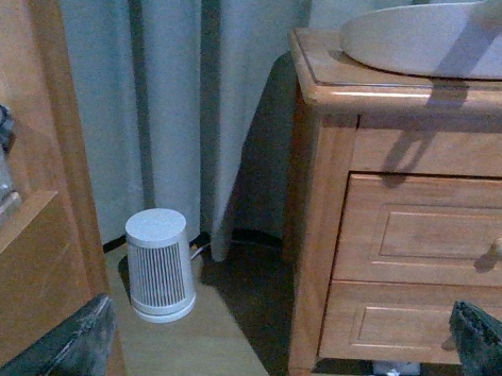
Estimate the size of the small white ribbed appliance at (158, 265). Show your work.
True span ≈ 22.7 cm
Edges: (151, 210), (166, 322)
Span in pixels = √((166 - 151)² + (322 - 210)²) = 113 px
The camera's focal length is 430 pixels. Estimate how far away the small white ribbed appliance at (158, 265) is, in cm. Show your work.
Distance = focal length × true span / span in pixels = 430 × 22.7 / 113 = 86.4 cm
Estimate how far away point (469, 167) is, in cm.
44.1
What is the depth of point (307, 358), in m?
0.606
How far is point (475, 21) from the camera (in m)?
0.389
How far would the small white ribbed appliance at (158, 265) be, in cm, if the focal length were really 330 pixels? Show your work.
Distance = focal length × true span / span in pixels = 330 × 22.7 / 113 = 66.3 cm
